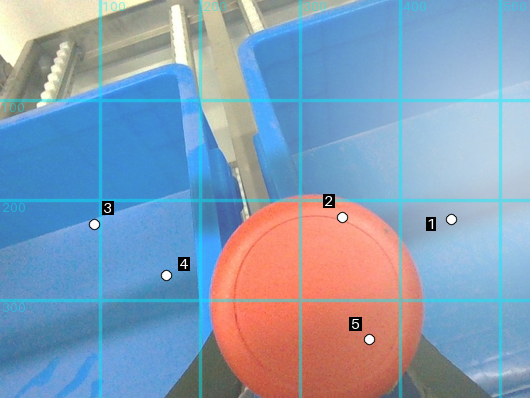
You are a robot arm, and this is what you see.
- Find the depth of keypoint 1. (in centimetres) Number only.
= 33.9
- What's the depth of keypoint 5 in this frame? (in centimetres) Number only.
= 5.7
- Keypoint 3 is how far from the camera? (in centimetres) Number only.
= 42.1
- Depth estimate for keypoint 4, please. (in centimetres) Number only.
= 36.8
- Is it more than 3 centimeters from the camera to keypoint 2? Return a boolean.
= True
